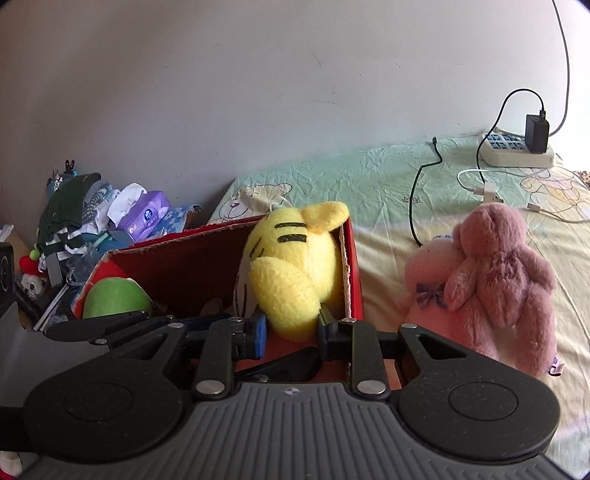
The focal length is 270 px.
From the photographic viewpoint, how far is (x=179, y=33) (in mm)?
439

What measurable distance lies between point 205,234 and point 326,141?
43.3cm

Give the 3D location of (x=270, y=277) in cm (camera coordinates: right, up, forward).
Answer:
(-1.1, -1.7, 12.3)

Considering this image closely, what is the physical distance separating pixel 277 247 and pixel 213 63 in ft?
1.783

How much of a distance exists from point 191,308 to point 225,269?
98mm

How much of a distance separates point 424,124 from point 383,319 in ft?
1.533

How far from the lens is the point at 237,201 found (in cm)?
56.8

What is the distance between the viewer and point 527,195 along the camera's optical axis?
324 millimetres

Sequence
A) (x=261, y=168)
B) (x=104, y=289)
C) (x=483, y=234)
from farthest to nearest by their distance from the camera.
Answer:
(x=261, y=168) > (x=104, y=289) > (x=483, y=234)

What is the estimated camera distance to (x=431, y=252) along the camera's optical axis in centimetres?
23.4

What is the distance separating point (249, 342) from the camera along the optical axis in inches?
3.74

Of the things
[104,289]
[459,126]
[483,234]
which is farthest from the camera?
[459,126]

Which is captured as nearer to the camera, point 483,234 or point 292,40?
point 483,234

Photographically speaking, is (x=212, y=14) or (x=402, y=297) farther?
(x=212, y=14)

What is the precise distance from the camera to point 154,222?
620mm

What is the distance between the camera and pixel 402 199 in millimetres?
415

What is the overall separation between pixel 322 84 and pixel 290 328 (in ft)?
1.751

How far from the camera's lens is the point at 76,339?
0.386 feet

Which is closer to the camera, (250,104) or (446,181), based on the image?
(446,181)

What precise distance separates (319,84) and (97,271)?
519 millimetres

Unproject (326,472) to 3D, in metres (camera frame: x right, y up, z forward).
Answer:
(0.005, -0.038, 0.033)

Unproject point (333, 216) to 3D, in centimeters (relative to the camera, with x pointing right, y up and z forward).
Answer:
(2.4, 1.4, 16.2)

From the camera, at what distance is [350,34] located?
1.385 feet
